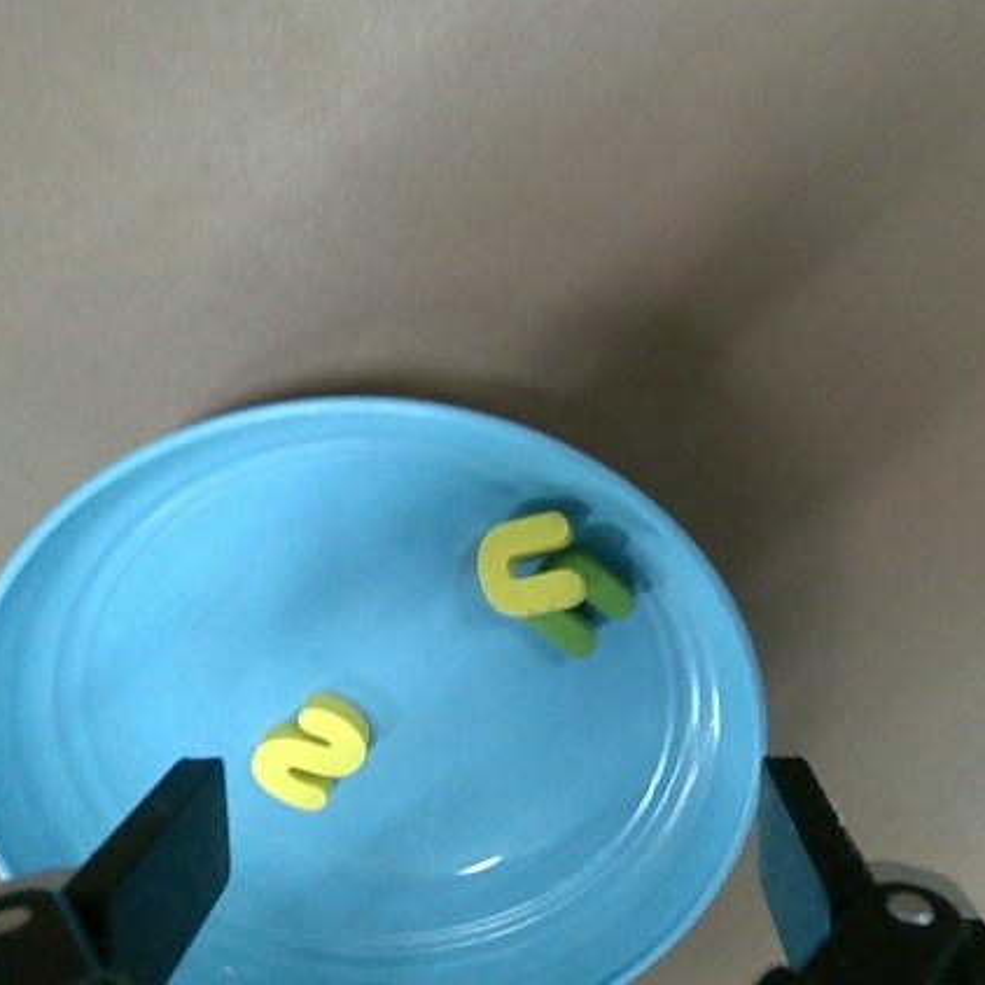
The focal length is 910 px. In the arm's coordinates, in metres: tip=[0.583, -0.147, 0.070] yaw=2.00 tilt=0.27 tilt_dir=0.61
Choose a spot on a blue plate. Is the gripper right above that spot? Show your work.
Blue plate: at (542, 815)
Going straight down, the gripper lands at: (497, 613)
Gap right in the image ≈ 0.010 m
Gap up in the image ≈ -0.073 m
Image right, in the arm's axes = (cos(yaw), sin(yaw)) = (cos(2.00), sin(2.00)) = (-0.416, 0.909)
Image up, in the arm's axes = (-sin(yaw), cos(yaw)) = (-0.909, -0.416)
Move = gap right × image right + gap up × image up = 0.010 × (-0.416, 0.909) + (-0.073) × (-0.909, -0.416) = (0.062, 0.039) m
New position = tip + move = (0.583, -0.147) + (0.062, 0.039) = (0.645, -0.108) m
Length of the move = √(0.062² + 0.039²) = 0.073 m
Lined up (within 0.02 m)? 0.073 ≥ 0.02, so no
